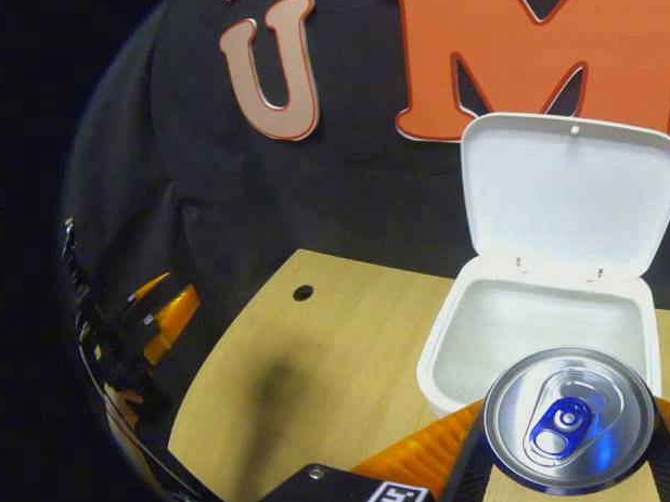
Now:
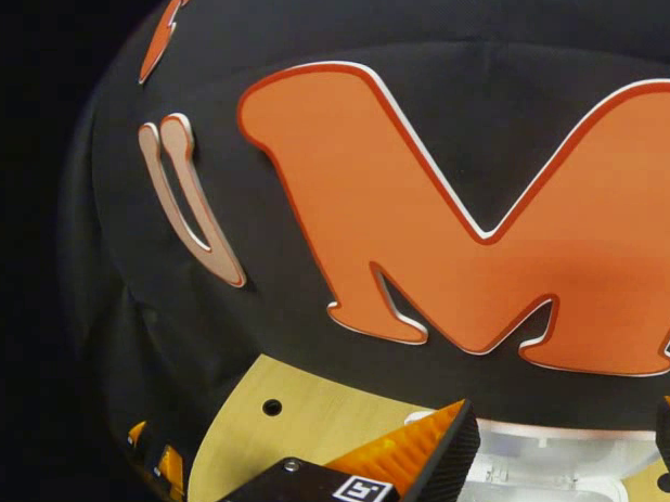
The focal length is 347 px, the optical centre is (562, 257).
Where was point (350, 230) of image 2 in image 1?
[445, 33]
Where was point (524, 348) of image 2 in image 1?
hidden
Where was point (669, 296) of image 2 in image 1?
[665, 70]
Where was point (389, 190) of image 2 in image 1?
[482, 0]
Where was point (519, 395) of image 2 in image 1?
hidden
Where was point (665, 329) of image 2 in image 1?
[667, 105]
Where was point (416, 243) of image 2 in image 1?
[493, 35]
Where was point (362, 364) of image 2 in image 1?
[406, 216]
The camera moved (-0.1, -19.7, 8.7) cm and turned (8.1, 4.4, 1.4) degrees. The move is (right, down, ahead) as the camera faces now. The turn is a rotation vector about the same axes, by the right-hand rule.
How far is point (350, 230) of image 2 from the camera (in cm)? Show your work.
In image 1: (445, 33)
Lens distortion: too large to triangulate
Depth: about 20.9 cm
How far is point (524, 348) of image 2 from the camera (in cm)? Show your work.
In image 1: hidden, so can't triangulate
Depth: about 30.0 cm
